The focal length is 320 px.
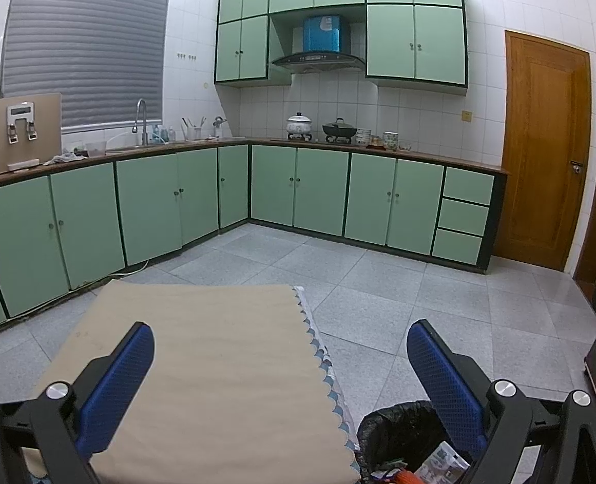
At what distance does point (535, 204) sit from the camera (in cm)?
212.3

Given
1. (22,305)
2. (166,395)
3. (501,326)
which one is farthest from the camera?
(501,326)

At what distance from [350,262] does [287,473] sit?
1.92 metres

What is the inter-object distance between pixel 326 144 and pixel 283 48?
3.727 ft

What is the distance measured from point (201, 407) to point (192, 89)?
2783 millimetres

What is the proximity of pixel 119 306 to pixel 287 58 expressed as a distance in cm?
238.4

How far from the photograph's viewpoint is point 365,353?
131.7 centimetres

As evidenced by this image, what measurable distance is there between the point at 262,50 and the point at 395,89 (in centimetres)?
122.2

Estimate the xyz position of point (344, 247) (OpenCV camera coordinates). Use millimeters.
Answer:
(372, 42, 2497)

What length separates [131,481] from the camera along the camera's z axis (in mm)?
295

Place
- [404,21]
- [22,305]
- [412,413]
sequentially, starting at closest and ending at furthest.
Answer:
[412,413] → [22,305] → [404,21]

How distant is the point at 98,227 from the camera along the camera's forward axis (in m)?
1.55

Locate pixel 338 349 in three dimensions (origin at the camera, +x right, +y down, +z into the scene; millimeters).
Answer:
(184, 480, 1342)

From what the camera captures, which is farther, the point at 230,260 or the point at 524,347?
the point at 230,260

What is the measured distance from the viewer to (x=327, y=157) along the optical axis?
2372mm

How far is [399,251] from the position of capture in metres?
2.33

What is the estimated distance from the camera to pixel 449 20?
166.8 centimetres

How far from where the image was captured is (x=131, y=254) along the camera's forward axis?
5.933ft

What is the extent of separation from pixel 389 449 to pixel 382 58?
7.754ft

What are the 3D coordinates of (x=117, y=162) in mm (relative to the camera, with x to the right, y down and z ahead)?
(-1042, -454, 1567)

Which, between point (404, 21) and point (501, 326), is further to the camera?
point (404, 21)

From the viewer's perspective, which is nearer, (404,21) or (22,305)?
(22,305)

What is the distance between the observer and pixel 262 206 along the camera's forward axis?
2.80 meters
